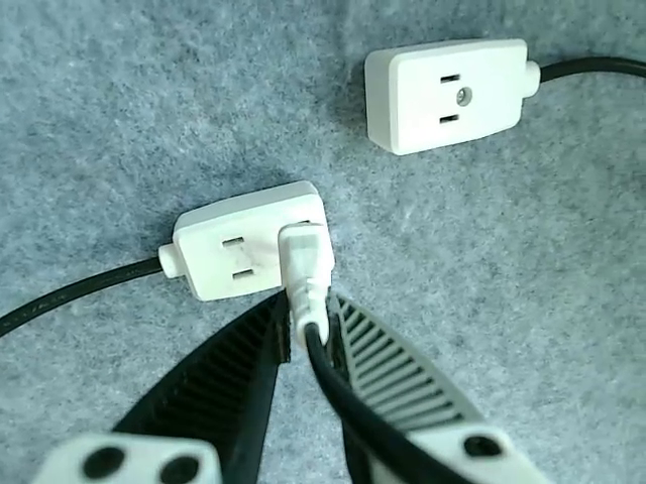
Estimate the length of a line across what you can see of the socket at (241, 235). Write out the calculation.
Real size ~ 3.3 cm
Opposite edges: (234, 197), (253, 293)
Size in the image = sqrt((253 - 234)**2 + (293 - 197)**2) = 98 px
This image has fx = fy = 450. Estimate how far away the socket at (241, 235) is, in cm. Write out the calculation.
Depth = focal length * real size / size in the image = 450 * 3.3 / 98 = 15.2 cm
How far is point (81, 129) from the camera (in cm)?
14.1
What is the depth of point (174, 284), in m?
0.17
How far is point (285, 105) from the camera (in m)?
0.15
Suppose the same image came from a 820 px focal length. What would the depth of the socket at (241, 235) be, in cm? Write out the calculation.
Depth = focal length * real size / size in the image = 820 * 3.3 / 98 = 27.6 cm
